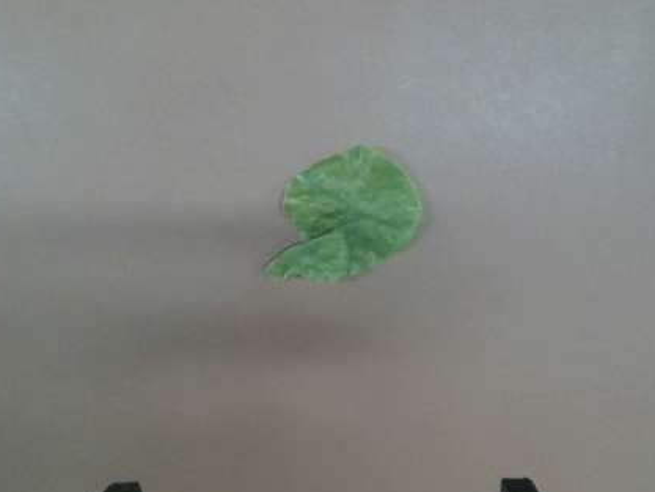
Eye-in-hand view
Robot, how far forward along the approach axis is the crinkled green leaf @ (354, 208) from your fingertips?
37.2 cm
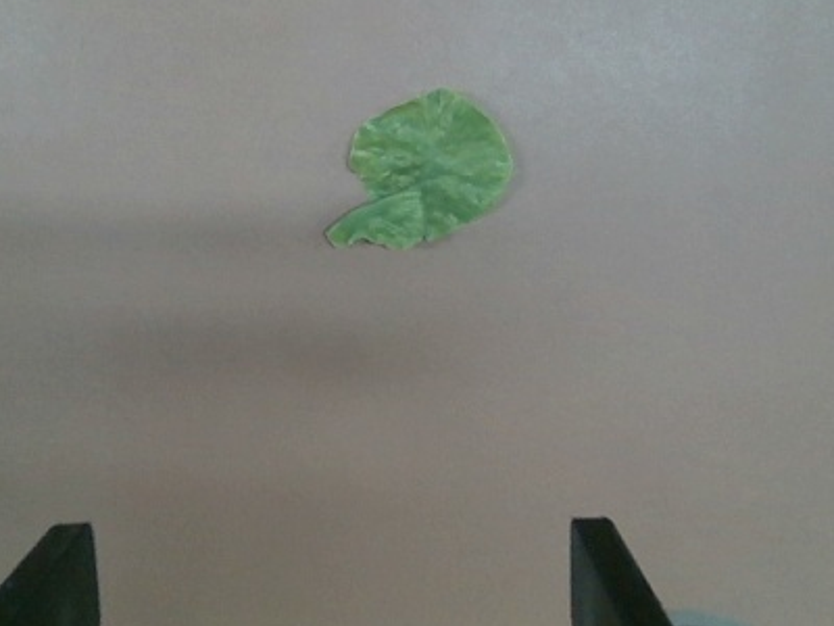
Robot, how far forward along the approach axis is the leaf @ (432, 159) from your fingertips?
44.1 cm
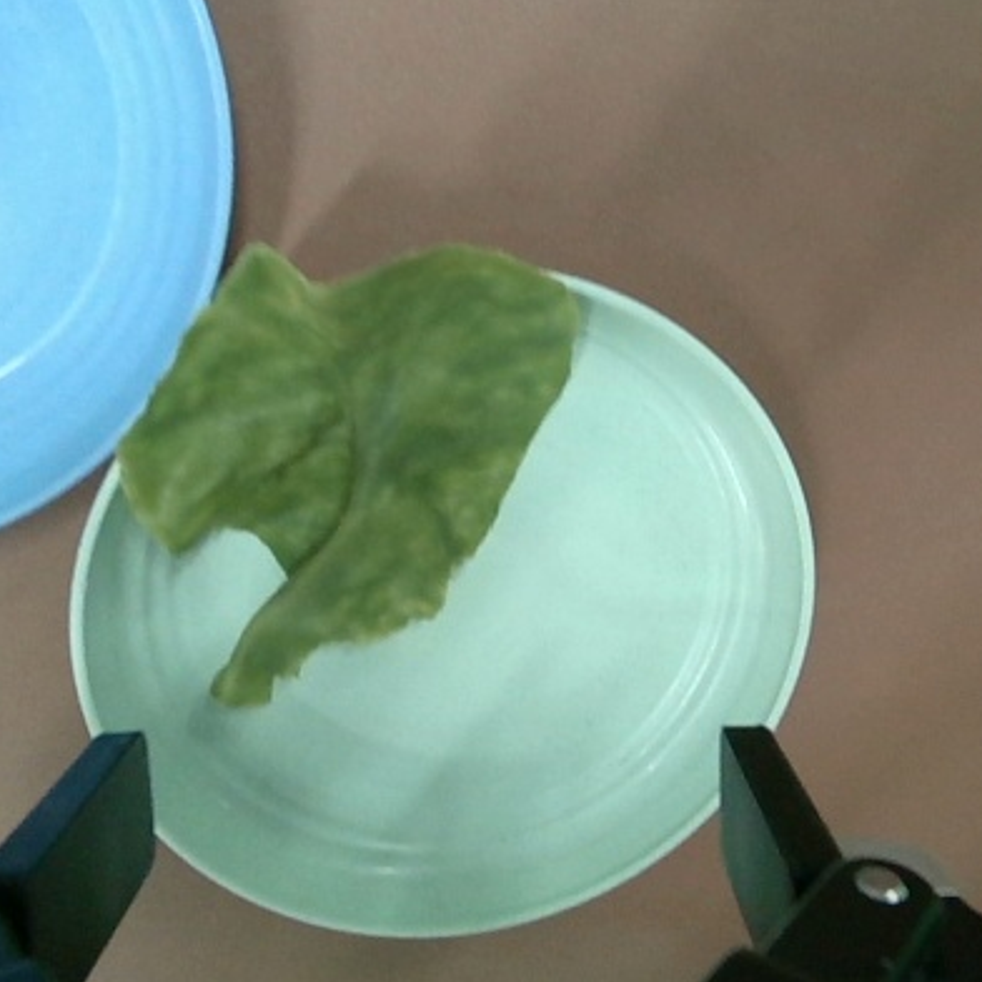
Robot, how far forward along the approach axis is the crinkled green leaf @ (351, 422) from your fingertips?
8.7 cm
